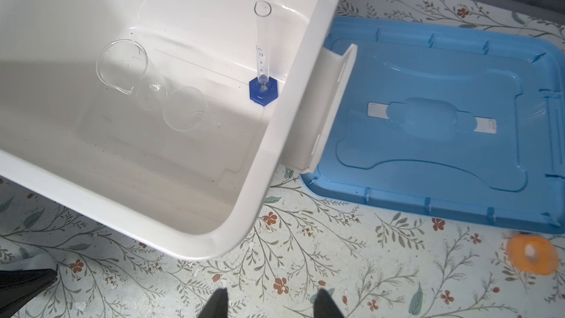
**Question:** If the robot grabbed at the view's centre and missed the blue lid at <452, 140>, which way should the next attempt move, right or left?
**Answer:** right

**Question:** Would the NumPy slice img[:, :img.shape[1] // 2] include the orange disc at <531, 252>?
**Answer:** no

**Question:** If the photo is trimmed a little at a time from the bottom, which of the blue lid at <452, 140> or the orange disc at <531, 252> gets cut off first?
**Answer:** the orange disc

